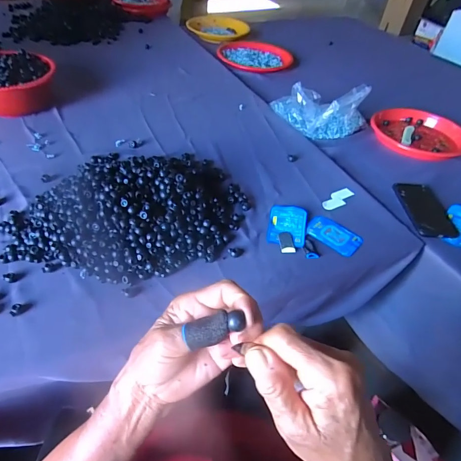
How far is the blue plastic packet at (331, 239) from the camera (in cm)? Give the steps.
Endpoints: (309, 221), (357, 250)
True span: about 10.0 cm
Apparent span = sqrt((357 - 309)^2 + (250 - 221)^2) = 56 px
Focal length: about 340 px
Depth = focal length * true span / apparent span = 340 * 10.0 / 56 = 60.7 cm
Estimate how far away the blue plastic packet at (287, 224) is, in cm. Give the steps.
Endpoints: (296, 206), (296, 248)
True span: about 7.7 cm
Apparent span = 248 - 206 = 42 px
Depth = focal length * true span / apparent span = 340 * 7.7 / 42 = 62.3 cm
